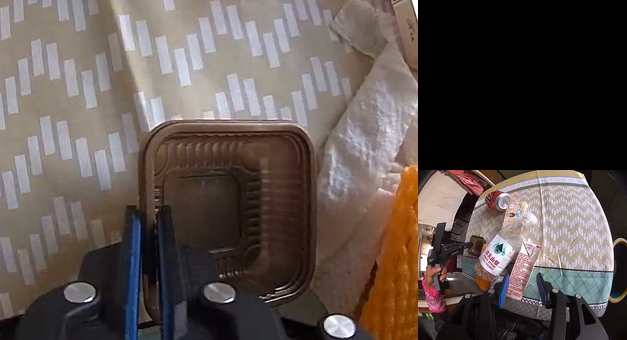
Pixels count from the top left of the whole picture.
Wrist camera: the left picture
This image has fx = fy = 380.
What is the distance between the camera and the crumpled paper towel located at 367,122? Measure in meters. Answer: roughly 0.165 m
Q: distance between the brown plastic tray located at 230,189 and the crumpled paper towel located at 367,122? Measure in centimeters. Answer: roughly 7.6 cm
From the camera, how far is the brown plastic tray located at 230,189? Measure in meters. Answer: roughly 0.138 m
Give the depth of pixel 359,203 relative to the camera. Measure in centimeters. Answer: roughly 15.8 cm
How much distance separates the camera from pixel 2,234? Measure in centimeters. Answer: roughly 14.8 cm
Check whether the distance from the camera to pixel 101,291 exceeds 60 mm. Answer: yes
